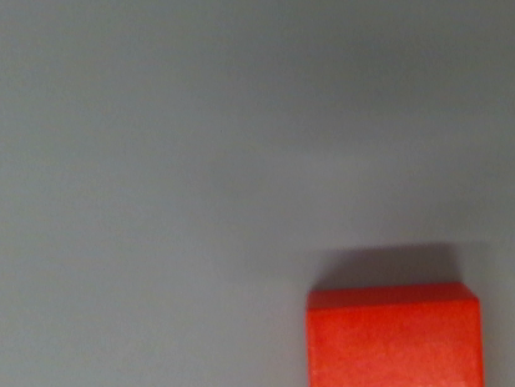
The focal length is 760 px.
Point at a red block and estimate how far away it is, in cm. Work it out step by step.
Location: (393, 351)
Edges: (310, 383), (481, 374)
Size in pixels = √((481 - 310)² + (383 - 374)²) = 171 px
Real size ≈ 4.4 cm
Depth = focal length × real size / size in pixels = 760 × 4.4 / 171 = 19.6 cm
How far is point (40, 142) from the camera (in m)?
0.211
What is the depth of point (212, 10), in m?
0.210
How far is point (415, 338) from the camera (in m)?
0.197
